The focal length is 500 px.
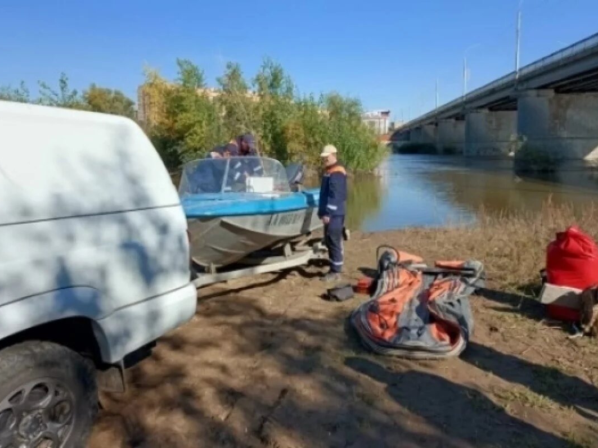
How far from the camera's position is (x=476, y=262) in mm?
6118

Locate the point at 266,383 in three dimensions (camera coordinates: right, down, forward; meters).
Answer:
(-0.25, 1.22, 3.80)

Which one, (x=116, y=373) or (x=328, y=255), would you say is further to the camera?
(x=328, y=255)

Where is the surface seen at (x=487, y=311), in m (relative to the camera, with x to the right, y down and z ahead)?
(2.03, 0.95, 5.39)

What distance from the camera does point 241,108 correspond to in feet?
79.3

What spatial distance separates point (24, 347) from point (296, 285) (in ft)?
14.2

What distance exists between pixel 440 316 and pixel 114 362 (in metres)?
2.77

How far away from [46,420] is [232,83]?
22995 mm

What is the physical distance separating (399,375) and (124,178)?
2498 mm

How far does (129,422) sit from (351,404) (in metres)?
1.49

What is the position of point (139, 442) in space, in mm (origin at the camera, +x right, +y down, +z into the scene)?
(-982, 1350, 3063)

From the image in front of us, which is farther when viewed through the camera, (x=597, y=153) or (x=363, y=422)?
(x=597, y=153)

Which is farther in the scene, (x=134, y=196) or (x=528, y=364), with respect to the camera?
(x=528, y=364)

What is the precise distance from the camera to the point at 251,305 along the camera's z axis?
5.72 m

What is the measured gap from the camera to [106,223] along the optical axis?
286 cm

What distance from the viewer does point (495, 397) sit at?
11.7 ft

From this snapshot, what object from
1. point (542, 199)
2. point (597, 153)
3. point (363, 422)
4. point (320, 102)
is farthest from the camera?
point (597, 153)

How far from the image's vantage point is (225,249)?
5.96 m

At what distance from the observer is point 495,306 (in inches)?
219

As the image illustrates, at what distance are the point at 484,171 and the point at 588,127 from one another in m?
11.1

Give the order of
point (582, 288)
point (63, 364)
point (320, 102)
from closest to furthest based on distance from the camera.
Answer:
point (63, 364), point (582, 288), point (320, 102)

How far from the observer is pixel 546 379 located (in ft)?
12.6

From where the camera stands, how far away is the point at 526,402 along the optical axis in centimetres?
347
